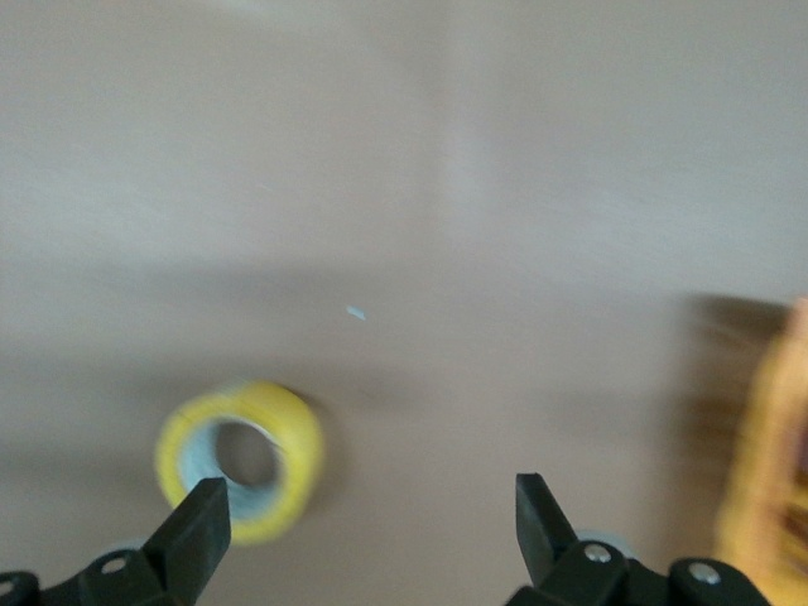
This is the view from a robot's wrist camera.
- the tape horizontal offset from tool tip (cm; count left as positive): +9.1
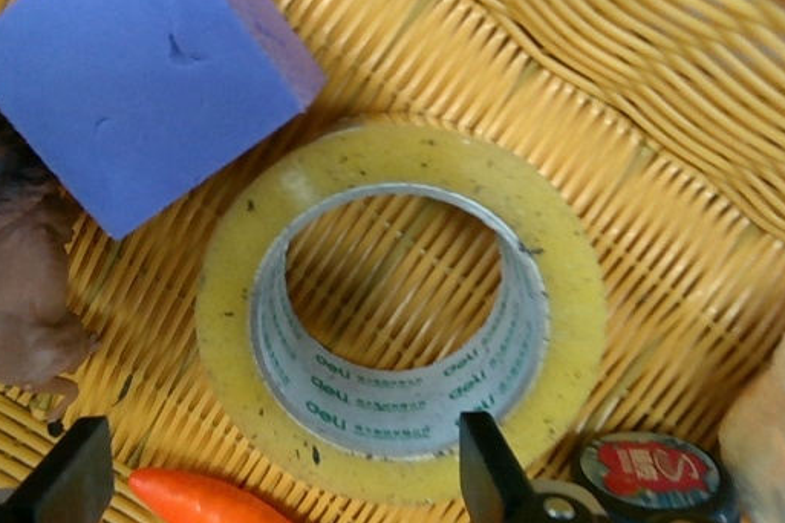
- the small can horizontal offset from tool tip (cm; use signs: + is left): -11.3
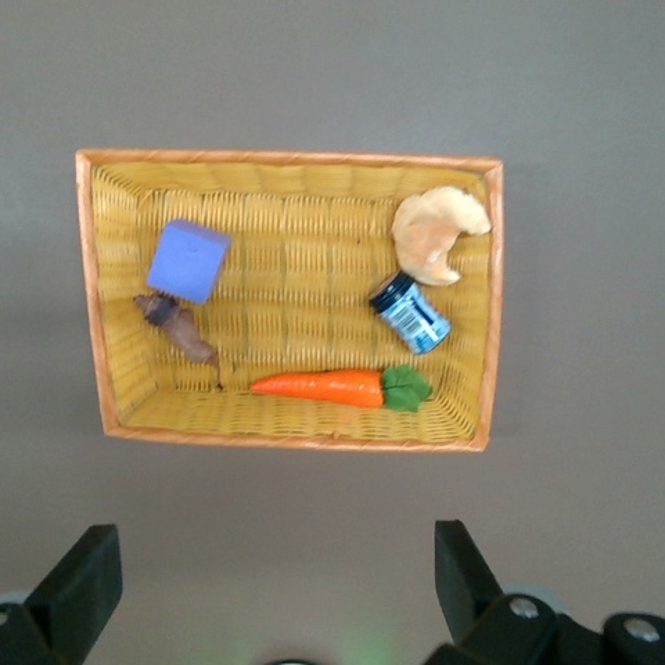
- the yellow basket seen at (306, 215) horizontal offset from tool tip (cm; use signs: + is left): -0.6
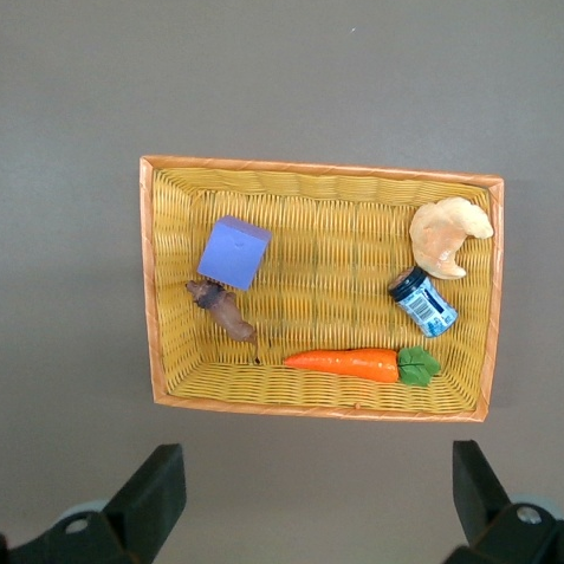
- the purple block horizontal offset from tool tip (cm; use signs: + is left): +11.7
